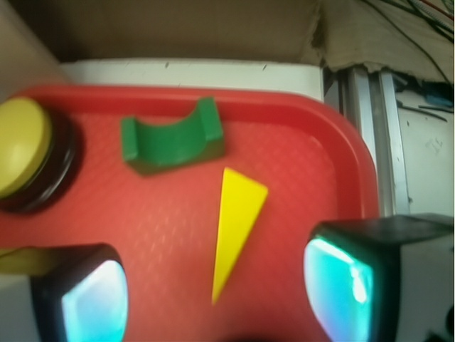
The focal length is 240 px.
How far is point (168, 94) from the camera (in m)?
0.169
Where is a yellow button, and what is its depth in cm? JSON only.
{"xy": [20, 145], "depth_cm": 14.5}
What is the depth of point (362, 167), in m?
0.140
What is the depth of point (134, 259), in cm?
14.8
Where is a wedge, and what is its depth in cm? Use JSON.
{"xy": [235, 221], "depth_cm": 12.2}
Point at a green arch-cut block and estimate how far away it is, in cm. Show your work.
Location: (173, 140)
Edge pixels: (122, 150), (221, 125)
Span in pixels = sqrt((221 - 122)**2 + (150 - 125)**2) = 102 px
Physical span ~ 6.1 cm
Distance = focal length * physical span / span in pixels = 240 * 6.1 / 102 = 14.4 cm
